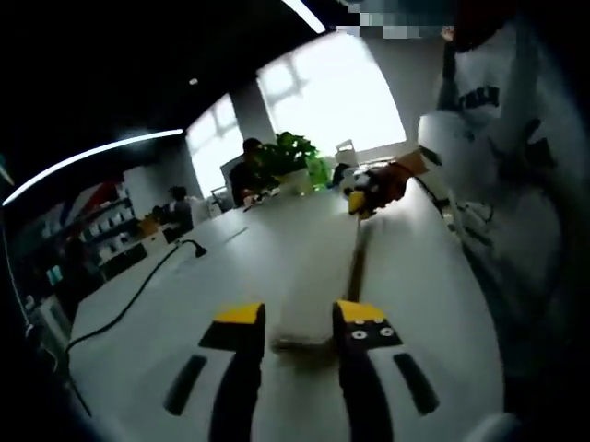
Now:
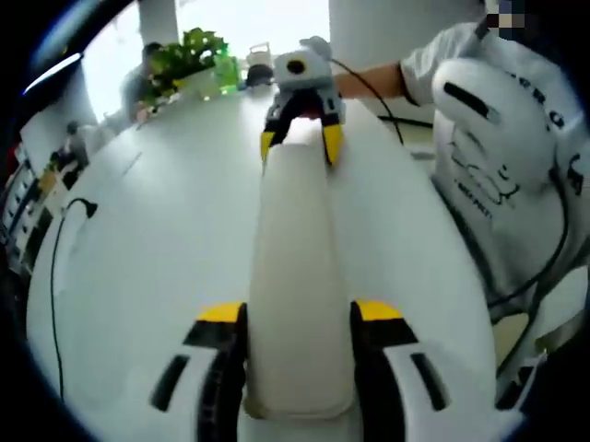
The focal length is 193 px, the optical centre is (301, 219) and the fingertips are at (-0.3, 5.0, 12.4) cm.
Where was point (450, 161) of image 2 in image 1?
[456, 210]
